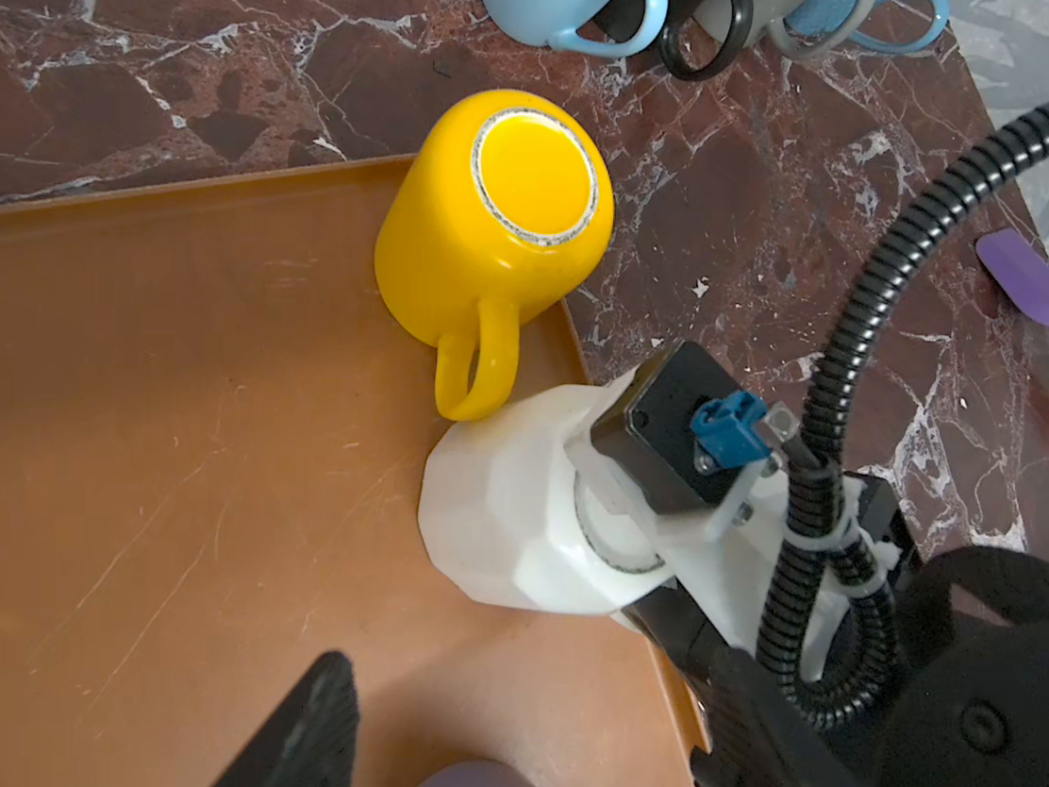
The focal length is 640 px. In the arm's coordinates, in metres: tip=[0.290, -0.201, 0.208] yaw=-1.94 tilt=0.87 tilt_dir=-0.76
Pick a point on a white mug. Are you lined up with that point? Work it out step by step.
White mug: pixel (493, 507)
Spot straight below the gripper: (333, 603)
Gap right in the picture: about 0.040 m
Gap up in the picture: about 0.032 m
Picture right, in the arm's axes = (cos(yaw), sin(yaw)) = (cos(-1.94), sin(-1.94)) = (-0.361, -0.933)
Picture up, in the arm's axes = (-sin(yaw), cos(yaw)) = (0.933, -0.361)
Move = gap right * picture right + gap up * picture up = 0.040 * (-0.361, -0.933) + 0.032 * (0.933, -0.361) = (0.015, -0.049) m
Goal = tip + move = (0.290, -0.201) + (0.015, -0.049) = (0.305, -0.250) m
Distance to move = sqrt(0.015^2 + (-0.049)^2) = 0.051 m
Lined up (within 0.02 m)? 0.051 >= 0.02, so no
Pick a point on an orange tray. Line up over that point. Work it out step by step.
Orange tray: pixel (124, 398)
Spot straight below the gripper: (333, 603)
Gap right in the picture: about -0.086 m
Gap up in the picture: about 0.073 m
Picture right, in the arm's axes = (cos(yaw), sin(yaw)) = (cos(-1.94), sin(-1.94)) = (-0.361, -0.933)
Picture up, in the arm's axes = (-sin(yaw), cos(yaw)) = (0.933, -0.361)
Move = gap right * picture right + gap up * picture up = -0.086 * (-0.361, -0.933) + 0.073 * (0.933, -0.361) = (0.099, 0.054) m
Goal = tip + move = (0.290, -0.201) + (0.099, 0.054) = (0.389, -0.147) m
Distance to move = sqrt(0.099^2 + 0.054^2) = 0.113 m
Already lined up (within 0.02 m)? 0.113 >= 0.02, so no
